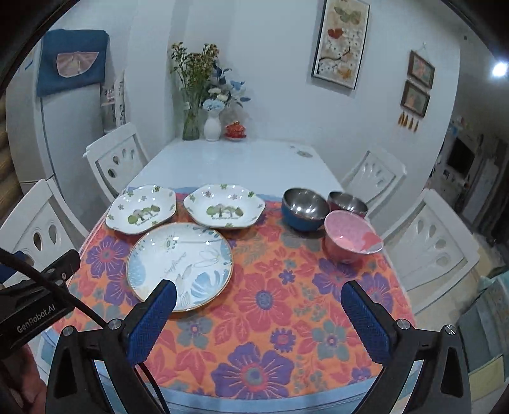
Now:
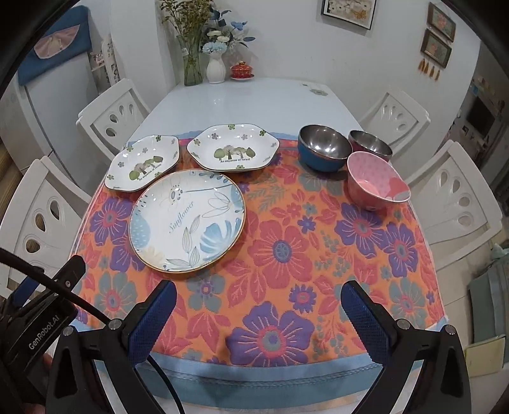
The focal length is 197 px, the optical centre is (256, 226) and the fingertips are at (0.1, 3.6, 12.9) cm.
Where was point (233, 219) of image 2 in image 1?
[222, 270]
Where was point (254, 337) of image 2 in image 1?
[238, 372]
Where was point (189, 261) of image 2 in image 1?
[180, 303]
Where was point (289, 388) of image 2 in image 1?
out of view
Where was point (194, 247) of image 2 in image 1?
[185, 292]
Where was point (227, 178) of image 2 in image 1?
[218, 233]
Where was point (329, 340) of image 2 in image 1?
[308, 376]
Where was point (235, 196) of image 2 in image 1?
[224, 251]
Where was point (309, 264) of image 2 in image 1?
[288, 311]
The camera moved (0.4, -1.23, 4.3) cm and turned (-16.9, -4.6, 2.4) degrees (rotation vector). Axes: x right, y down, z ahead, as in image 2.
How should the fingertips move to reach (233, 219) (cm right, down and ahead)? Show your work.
Match in image 1: (222, 270)
Lens distortion: small
Without the rotation = (222, 270) rotated by (16.9, 4.6, -2.4) degrees = (239, 212)
Disparity in y = 212 - 219 = -7 px, too small to triangulate
Depth: about 31.4 cm
Right of the camera = (x - centre x) * depth / focal length = (233 - 256) * 31.4 / 197 = -3.7 cm
Down from the camera = (y - centre y) * depth / focal length = (219 - 226) * 31.4 / 197 = -1.1 cm
From the fingertips = (right, down, depth) - fingertips = (-3.7, -1.1, 31.4) - (0.1, 3.6, 12.9) = (-3.8, -4.7, 18.5) cm
Between the fingers? no
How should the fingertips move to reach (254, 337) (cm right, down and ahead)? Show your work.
Match in image 1: (238, 372)
Lens distortion: too large to triangulate
Depth: about 23.0 cm
Right of the camera: about -0.2 cm
Down from the camera: about 14.6 cm
From the fingertips = (right, down, depth) - fingertips = (-0.2, 14.6, 23.0) - (0.1, 3.6, 12.9) = (-0.3, 11.0, 10.1) cm
Between the fingers? no
